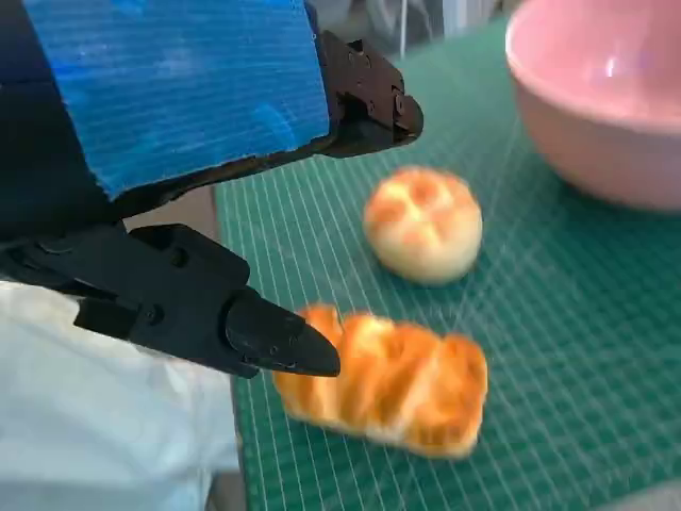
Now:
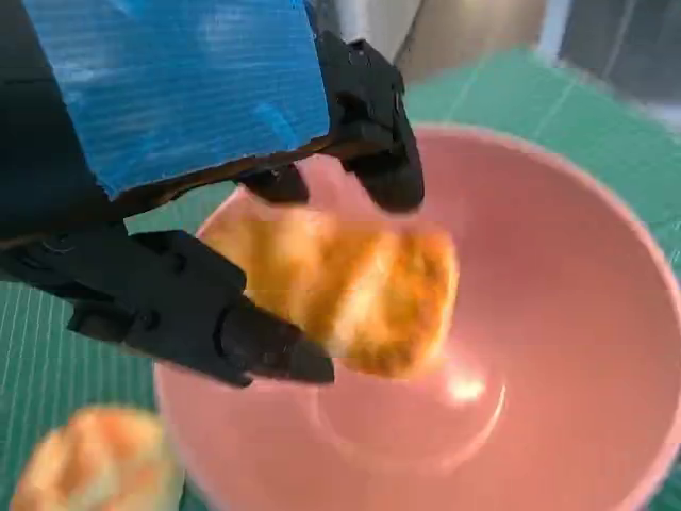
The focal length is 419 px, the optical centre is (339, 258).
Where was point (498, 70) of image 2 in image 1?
out of view
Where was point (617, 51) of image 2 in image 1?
out of view
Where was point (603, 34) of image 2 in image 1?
out of view
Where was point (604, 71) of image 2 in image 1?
out of view
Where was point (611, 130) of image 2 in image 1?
out of view
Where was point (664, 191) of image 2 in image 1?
out of view
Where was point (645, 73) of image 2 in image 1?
out of view
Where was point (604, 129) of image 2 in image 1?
out of view
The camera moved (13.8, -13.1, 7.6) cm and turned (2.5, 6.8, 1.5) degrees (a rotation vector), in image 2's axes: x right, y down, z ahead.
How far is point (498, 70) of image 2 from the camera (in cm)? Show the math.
In image 1: out of view, so can't triangulate
Depth ≈ 41.5 cm
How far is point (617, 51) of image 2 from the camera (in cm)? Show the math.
In image 1: out of view, so can't triangulate
Depth ≈ 85.8 cm
